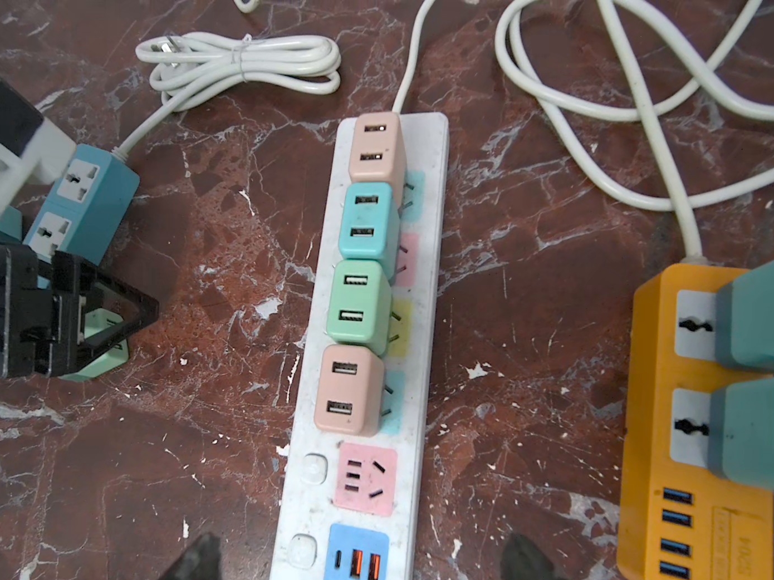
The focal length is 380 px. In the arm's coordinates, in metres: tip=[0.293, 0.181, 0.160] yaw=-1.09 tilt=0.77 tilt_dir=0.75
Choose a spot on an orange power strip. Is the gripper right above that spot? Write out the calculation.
Orange power strip: at (695, 522)
Going straight down, the gripper lands at: (407, 494)
Offset right in the image ≈ 0.135 m
Offset up in the image ≈ -0.009 m
Image right, in the arm's axes = (cos(yaw), sin(yaw)) = (cos(-1.09), sin(-1.09)) = (0.462, -0.887)
Image up, in the arm's axes = (-sin(yaw), cos(yaw)) = (0.887, 0.462)
Move = offset right · image right + offset up · image up = 0.135 · (0.462, -0.887) + (-0.009) · (0.887, 0.462) = (0.054, -0.124) m
New position = tip + move = (0.293, 0.181) + (0.054, -0.124) = (0.347, 0.057) m
Distance to move = √(0.054² + (-0.124)²) = 0.135 m
Lined up (within 0.02 m)? 0.135 ≥ 0.02, so no
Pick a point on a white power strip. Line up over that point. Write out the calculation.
White power strip: at (309, 513)
Going straight down, the gripper lands at: (407, 494)
Offset right in the image ≈ -0.057 m
Offset up in the image ≈ -0.011 m
Image right, in the arm's axes = (cos(yaw), sin(yaw)) = (cos(-1.09), sin(-1.09)) = (0.462, -0.887)
Image up, in the arm's axes = (-sin(yaw), cos(yaw)) = (0.887, 0.462)
Move = offset right · image right + offset up · image up = -0.057 · (0.462, -0.887) + (-0.011) · (0.887, 0.462) = (-0.036, 0.045) m
New position = tip + move = (0.293, 0.181) + (-0.036, 0.045) = (0.257, 0.226) m
Distance to move = √((-0.036)² + 0.045²) = 0.058 m
Lined up before moving (within 0.02 m)? 0.058 ≥ 0.02, so no
